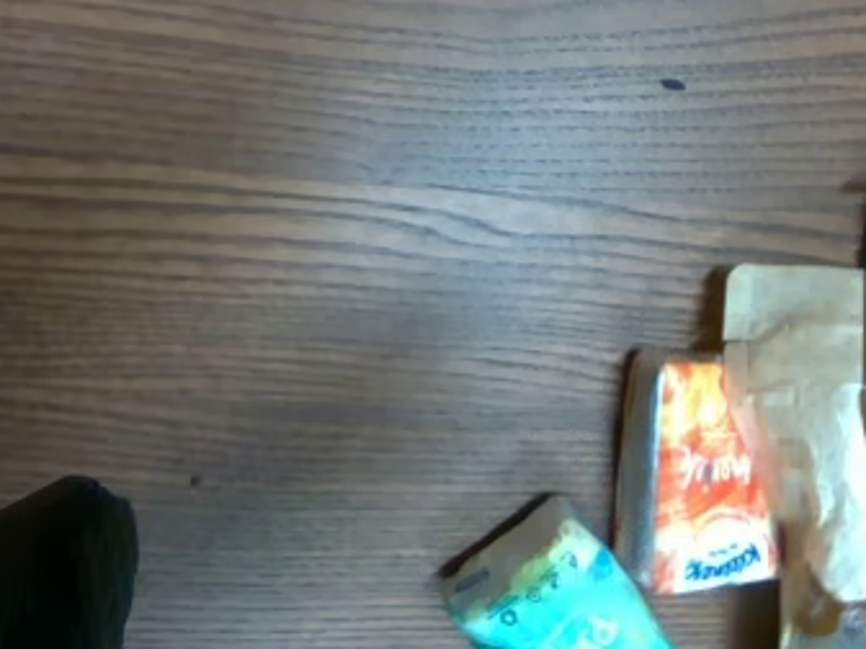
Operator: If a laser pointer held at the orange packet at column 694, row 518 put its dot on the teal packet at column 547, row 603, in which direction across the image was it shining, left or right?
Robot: left
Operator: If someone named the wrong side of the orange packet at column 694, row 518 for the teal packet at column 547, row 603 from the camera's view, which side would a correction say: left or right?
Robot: left
